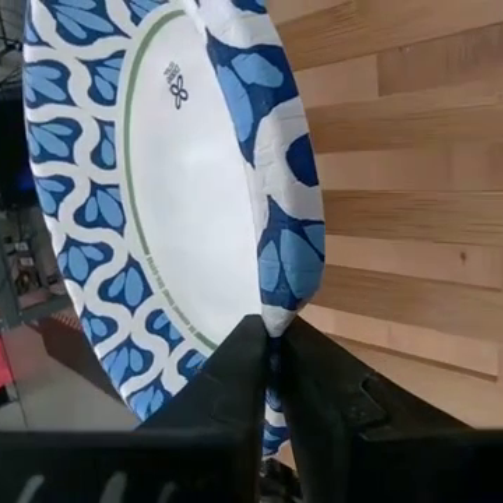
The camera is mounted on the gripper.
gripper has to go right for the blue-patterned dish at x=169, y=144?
No
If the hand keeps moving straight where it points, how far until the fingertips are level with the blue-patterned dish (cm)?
10.0 centimeters
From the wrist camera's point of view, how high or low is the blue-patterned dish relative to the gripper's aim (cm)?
Up by 3.4 centimeters
